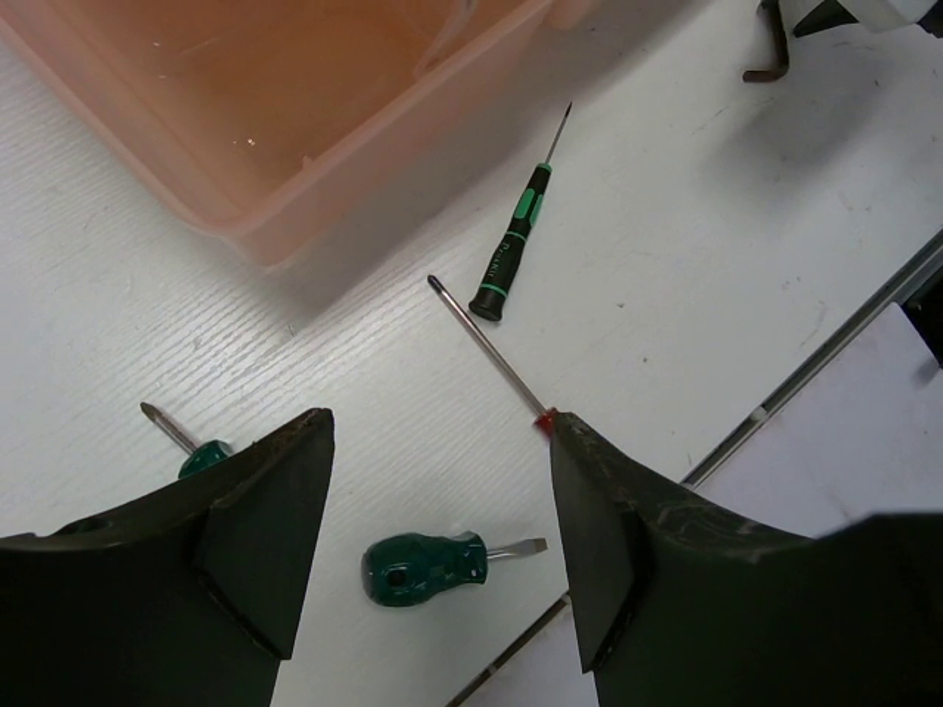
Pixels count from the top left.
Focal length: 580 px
1. Figure out whether the stubby green-handled screwdriver located at <407, 567> lies left or right of the hand.
left
2. Is the thin metal shaft located at <436, 286> beyond where the jaws end up after a 68 millimeters advance along their pointing direction?
yes
3. Relative to the gripper, how far over to the left or right is the thin metal shaft located at <436, 286>? Use millimeters.
9 left
4. Along the approach direction, how far is the stubby green-handled screwdriver located at <407, 567> past the fingertips? Use millimeters. Leave out the unit.
14
